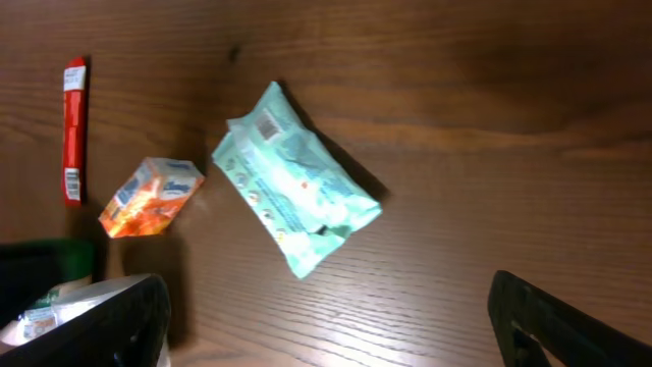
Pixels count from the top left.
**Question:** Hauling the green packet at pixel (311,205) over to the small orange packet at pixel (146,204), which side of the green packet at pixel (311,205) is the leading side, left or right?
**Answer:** Left.

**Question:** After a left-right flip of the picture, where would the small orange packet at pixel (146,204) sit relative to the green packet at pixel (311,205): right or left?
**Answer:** Right.

